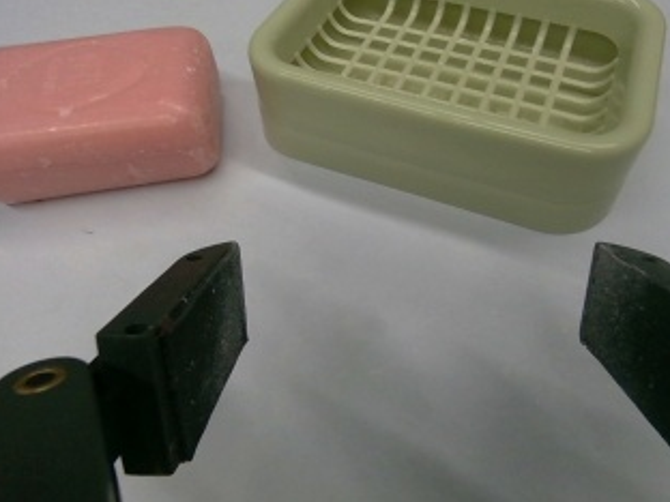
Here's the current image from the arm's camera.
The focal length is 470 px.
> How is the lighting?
Soft and slightly dim
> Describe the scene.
A pink bar of soap and a pale green soap dish with a grid inside sit on a white surface. The dark jaws of a gripper are open in the foreground, with nothing between them.
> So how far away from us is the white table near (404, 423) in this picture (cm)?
11.4cm
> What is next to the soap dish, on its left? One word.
Soap
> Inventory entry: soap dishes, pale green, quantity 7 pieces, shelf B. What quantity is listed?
7 pieces
